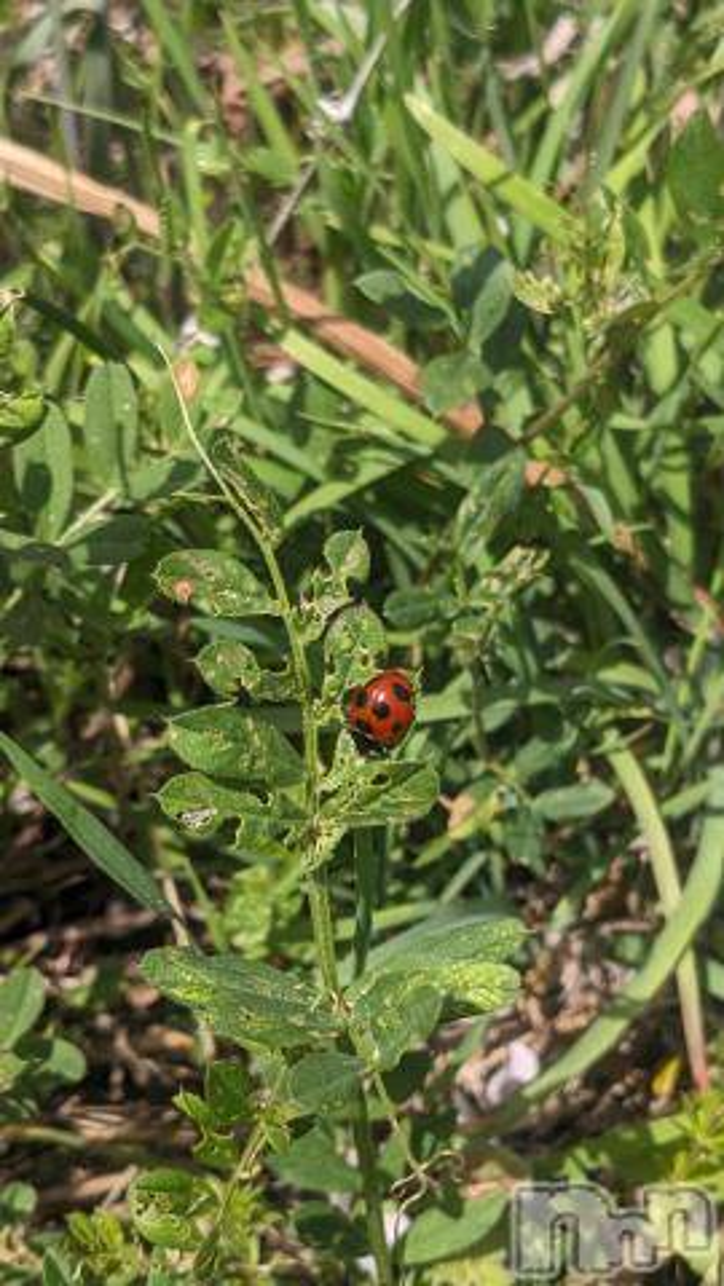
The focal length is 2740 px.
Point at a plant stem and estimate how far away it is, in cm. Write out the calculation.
Location: (669, 904)
Endpoints: (628, 751), (706, 1089)
Apparent span = √((706 − 628)² + (1089 − 751)²) = 347 px
Real span ≈ 3.7 cm
Distance = focal length × real span ÷ apparent span = 2740 × 3.7 ÷ 347 = 29.2 cm
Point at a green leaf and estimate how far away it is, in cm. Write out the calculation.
Location: (242, 997)
Endpoints: (143, 960), (333, 1032)
Apparent span = √((333 − 143)² + (1032 − 960)²) = 203 px
Real span ≈ 1.7 cm
Distance = focal length × real span ÷ apparent span = 2740 × 1.7 ÷ 203 = 22.9 cm
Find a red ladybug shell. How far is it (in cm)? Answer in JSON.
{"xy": [382, 708], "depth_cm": 24.3}
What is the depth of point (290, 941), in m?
0.298
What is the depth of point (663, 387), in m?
0.305
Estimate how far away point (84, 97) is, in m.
0.324
